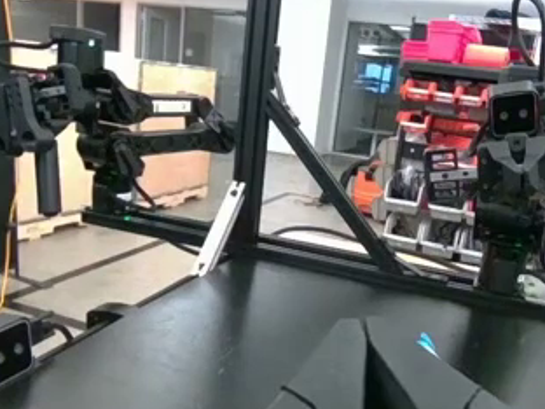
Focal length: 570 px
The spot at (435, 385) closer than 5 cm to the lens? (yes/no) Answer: no
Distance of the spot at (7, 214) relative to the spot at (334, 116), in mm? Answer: about 2813 mm
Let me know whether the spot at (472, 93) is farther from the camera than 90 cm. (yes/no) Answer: yes
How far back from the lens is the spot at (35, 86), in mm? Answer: about 769 mm
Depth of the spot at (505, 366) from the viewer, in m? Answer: about 0.544 m
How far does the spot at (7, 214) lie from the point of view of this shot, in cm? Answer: about 273.1 cm
